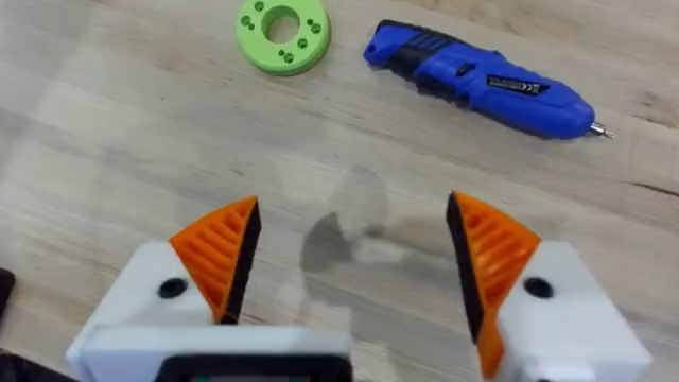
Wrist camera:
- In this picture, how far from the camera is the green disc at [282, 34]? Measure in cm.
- 38.8 centimeters
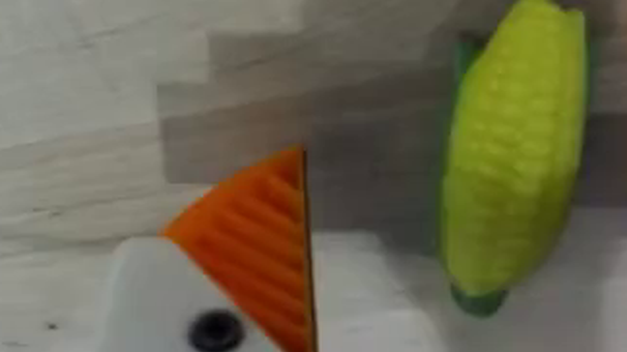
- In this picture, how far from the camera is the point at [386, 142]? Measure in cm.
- 19.3 centimeters
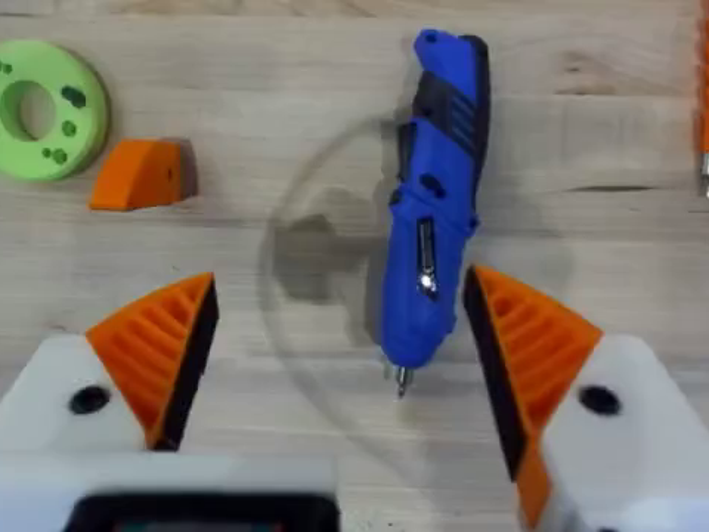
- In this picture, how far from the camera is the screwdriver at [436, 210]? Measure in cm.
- 32.1 centimeters
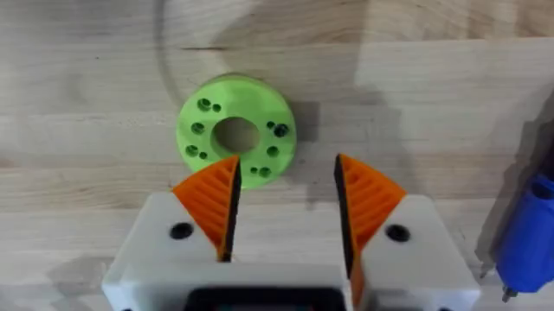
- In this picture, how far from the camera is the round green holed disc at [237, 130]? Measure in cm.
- 25.0 centimeters
